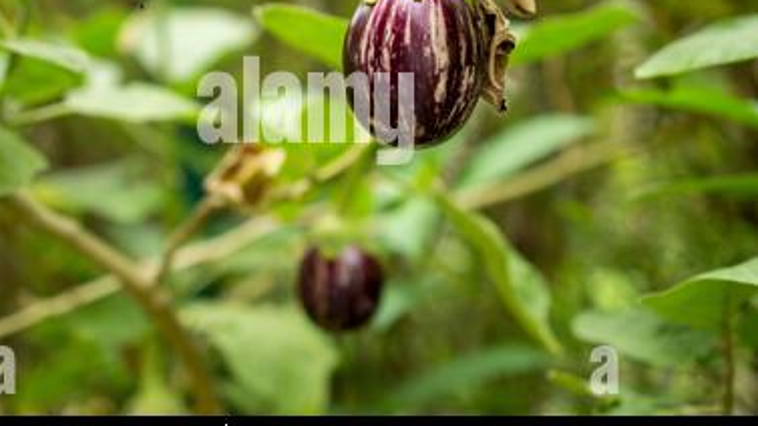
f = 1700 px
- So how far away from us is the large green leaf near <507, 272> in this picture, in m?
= 0.846
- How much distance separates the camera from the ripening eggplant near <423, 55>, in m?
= 0.632
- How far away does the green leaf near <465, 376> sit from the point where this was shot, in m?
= 1.086
